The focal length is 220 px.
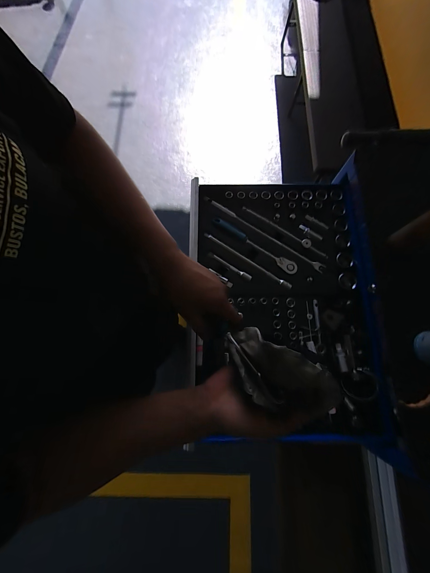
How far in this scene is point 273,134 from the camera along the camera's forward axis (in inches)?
67.32

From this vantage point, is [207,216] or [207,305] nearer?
[207,305]

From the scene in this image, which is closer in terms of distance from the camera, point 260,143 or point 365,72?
point 365,72

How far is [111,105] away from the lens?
1734mm

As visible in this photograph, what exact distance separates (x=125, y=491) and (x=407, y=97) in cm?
231.2

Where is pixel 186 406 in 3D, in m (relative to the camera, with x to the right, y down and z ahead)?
(-0.037, 0.157, 0.293)

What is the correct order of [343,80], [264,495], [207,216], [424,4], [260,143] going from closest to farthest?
1. [207,216]
2. [424,4]
3. [343,80]
4. [264,495]
5. [260,143]

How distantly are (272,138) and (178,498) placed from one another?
2.296 metres

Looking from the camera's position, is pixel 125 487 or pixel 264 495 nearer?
pixel 125 487

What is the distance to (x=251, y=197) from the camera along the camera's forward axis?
22.64 inches

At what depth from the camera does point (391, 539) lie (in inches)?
43.83

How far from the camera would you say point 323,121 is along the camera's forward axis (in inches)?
57.21

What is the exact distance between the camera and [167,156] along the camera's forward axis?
61.80 inches

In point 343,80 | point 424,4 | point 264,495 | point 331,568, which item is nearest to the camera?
point 424,4

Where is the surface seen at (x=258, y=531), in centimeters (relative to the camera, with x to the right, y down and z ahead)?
(26.6, 148.7, 136.0)

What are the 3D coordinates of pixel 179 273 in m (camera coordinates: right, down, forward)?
(-0.048, -0.018, 0.308)

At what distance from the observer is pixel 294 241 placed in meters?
0.556

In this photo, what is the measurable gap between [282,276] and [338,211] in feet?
0.732

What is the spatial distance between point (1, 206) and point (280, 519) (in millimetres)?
1950

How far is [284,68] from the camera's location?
5.777 ft

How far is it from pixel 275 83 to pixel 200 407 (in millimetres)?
2406

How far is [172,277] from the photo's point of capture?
0.311 meters

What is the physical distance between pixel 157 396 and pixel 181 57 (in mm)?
2373
